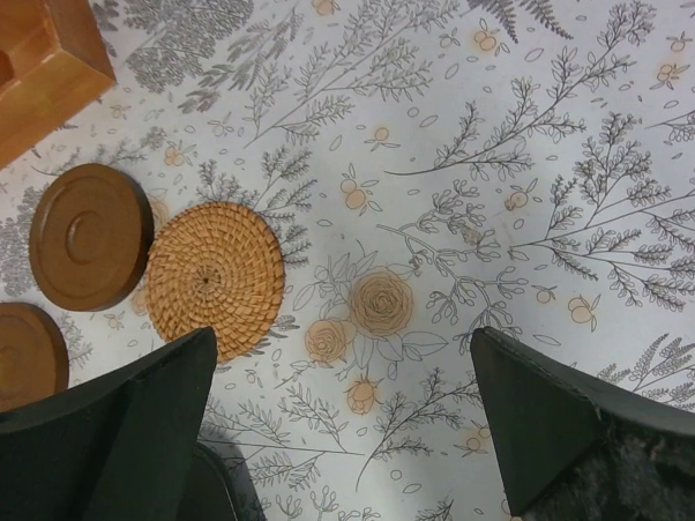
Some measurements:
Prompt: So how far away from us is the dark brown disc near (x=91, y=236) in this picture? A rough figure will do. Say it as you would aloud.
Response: Three hundred thirty millimetres

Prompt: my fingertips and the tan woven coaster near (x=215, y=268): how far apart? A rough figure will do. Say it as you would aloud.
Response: One hundred seventy-three millimetres

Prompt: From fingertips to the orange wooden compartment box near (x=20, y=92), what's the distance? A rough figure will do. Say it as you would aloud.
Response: Three hundred twenty millimetres

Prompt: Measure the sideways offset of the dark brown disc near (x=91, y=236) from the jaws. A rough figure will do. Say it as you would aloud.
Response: One hundred eighty-seven millimetres left

